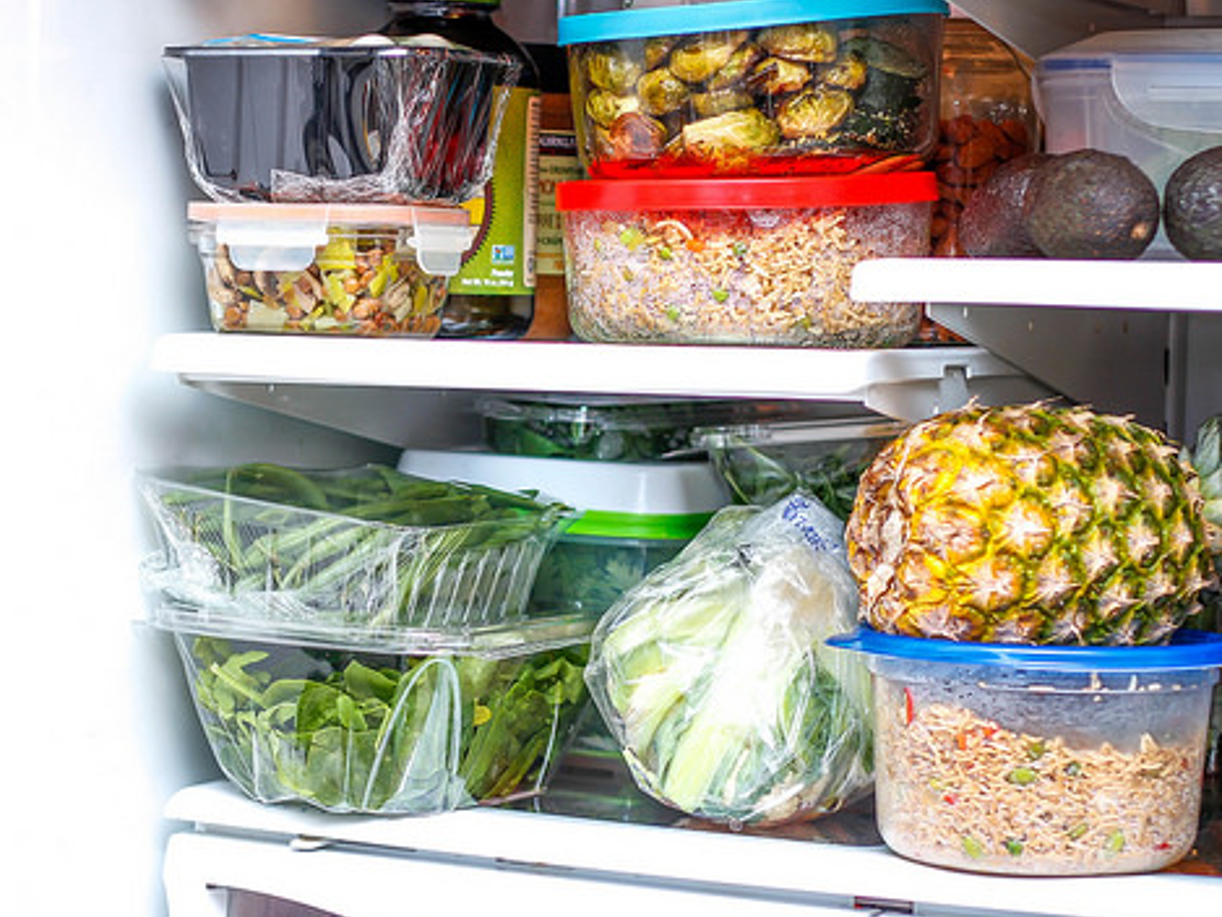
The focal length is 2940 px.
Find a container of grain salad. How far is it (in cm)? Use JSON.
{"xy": [741, 259], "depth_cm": 136.2}
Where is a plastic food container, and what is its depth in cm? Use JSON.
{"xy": [381, 707], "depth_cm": 136.8}
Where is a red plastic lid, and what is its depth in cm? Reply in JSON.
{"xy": [746, 191], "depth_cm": 135.0}
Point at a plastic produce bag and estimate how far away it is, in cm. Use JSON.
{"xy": [741, 670], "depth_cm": 135.3}
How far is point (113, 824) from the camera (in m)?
1.399
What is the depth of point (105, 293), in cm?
138.4
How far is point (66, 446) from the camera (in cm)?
135.8
